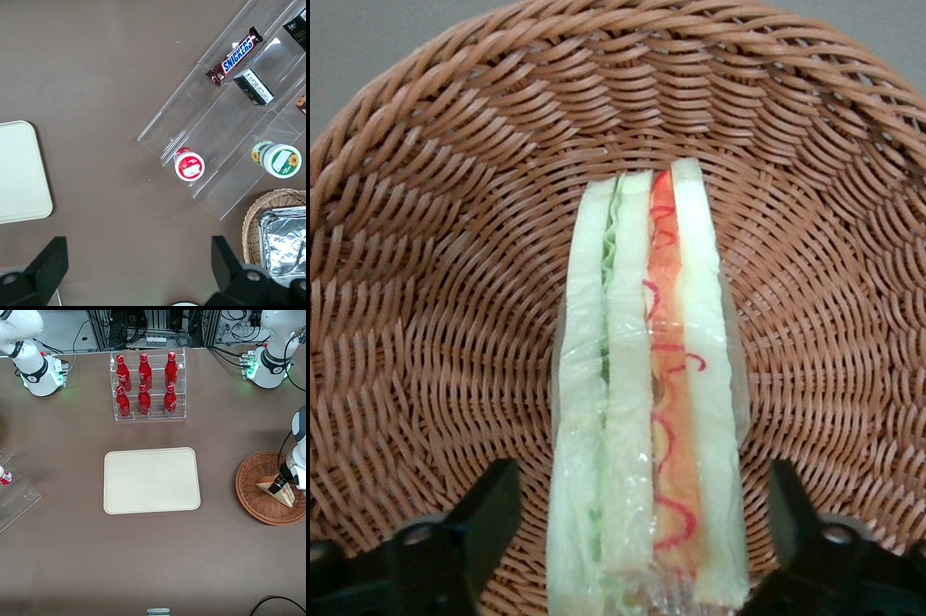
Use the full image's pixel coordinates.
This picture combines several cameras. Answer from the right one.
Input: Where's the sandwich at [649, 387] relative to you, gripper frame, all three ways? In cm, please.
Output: right 0.3 centimetres, then up 3.7 centimetres, then back 2.4 centimetres
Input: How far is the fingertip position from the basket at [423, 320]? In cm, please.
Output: 12.7 centimetres
